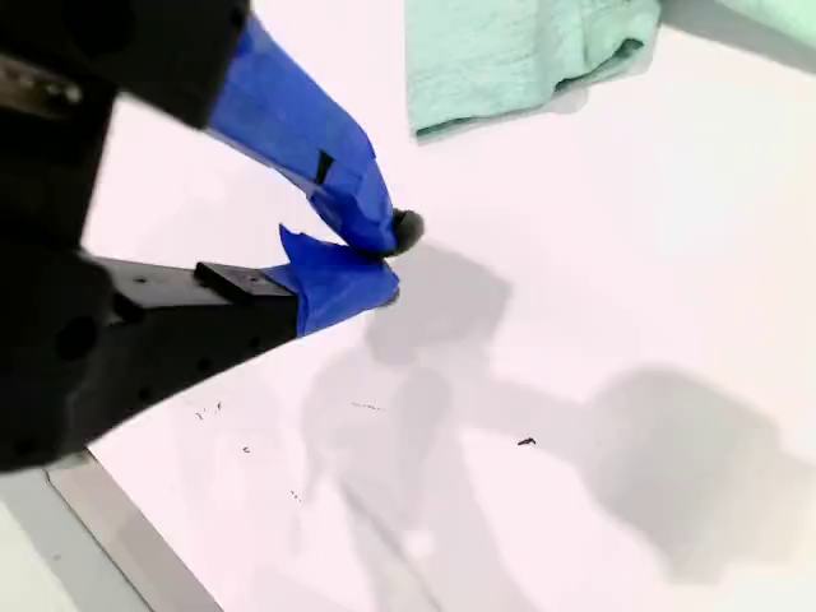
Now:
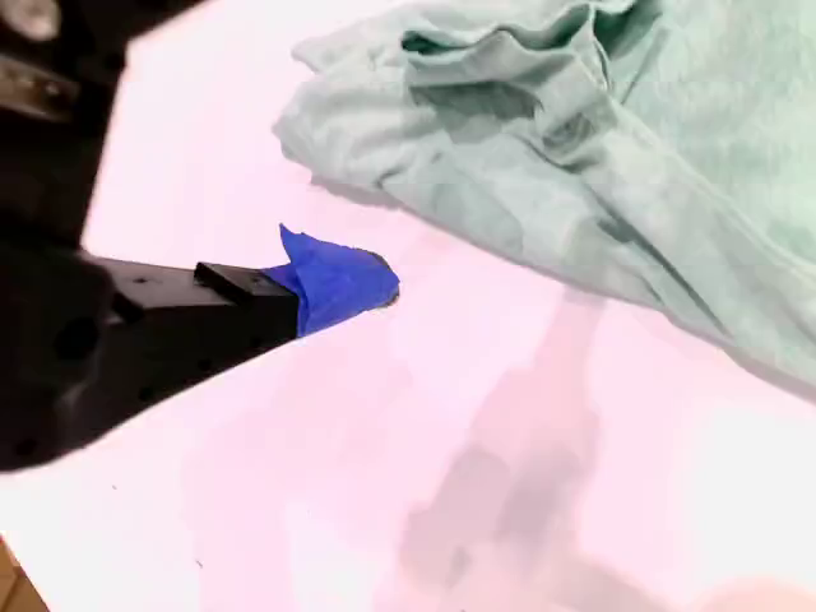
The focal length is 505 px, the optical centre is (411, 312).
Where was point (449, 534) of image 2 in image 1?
[551, 361]
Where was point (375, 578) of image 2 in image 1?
[439, 402]
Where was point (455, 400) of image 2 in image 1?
[582, 190]
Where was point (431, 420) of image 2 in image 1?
[540, 215]
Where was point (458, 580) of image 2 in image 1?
[557, 415]
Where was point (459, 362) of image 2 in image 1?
[595, 135]
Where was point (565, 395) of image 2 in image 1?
[772, 188]
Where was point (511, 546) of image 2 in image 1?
[643, 381]
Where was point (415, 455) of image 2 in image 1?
[509, 260]
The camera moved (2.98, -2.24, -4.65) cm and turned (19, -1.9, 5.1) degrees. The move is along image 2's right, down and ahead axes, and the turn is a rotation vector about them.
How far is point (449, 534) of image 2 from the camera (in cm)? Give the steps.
Same point in image 1: (551, 361)
Lens distortion: small
Corrected for the turn = (551, 361) rotated by (-19, 1.9, -5.1) degrees = (595, 528)
Parallax in x = 595 - 449 = 146 px
Pixels from centre = 595 - 411 = 184 px
Depth = (focal length · move right - pixels from centre · move ahead) / parallax = (505 · 2.98 - 184 · (-4.65)) / 146 = (1504.9 - (-855.6)) / 146 = 2360.5 / 146 = 16.2 cm
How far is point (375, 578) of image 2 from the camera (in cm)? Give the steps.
Same point in image 1: (439, 402)
Lens distortion: small
Corrected for the turn = (439, 402) rotated by (-19, 1.9, -5.1) degrees = (478, 589)
Parallax in x = 478 - 375 = 103 px
Pixels from centre = 478 - 411 = 67 px
Depth = (focal length · move right - pixels from centre · move ahead) / parallax = (505 · 2.98 - 67 · (-4.65)) / 103 = (1504.9 - (-311.55)) / 103 = 1816.45 / 103 = 17.6 cm
